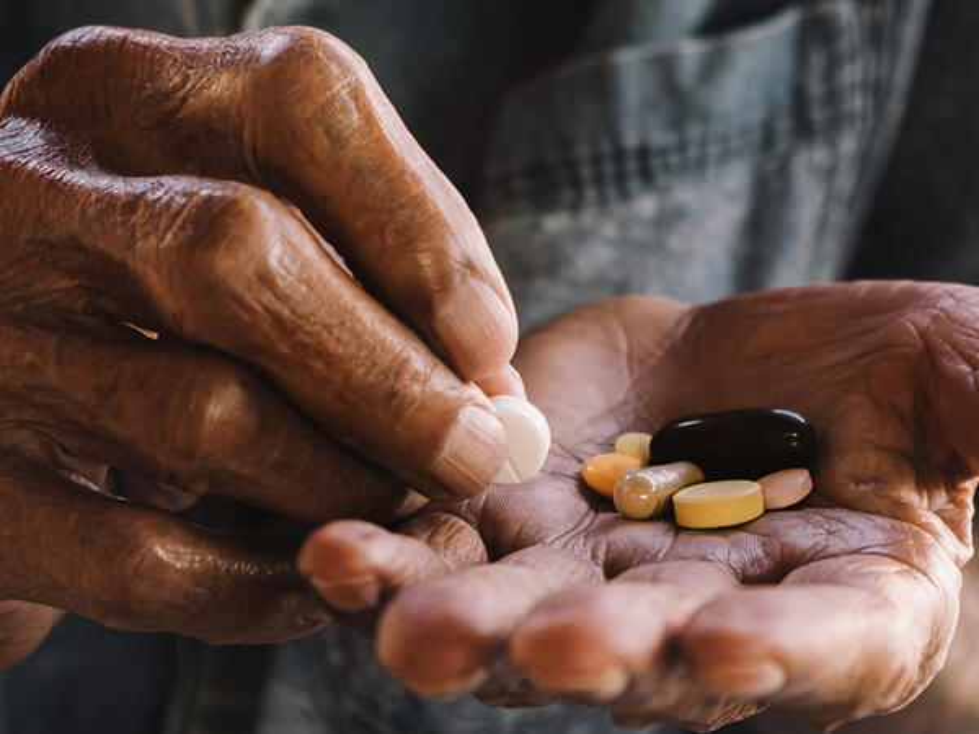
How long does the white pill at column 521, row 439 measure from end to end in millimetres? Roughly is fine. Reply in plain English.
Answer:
I'd say 11 mm.
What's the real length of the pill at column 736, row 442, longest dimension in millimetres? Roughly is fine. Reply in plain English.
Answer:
Estimated 25 mm.
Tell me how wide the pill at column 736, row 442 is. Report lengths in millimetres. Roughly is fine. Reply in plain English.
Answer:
Approximately 10 mm.
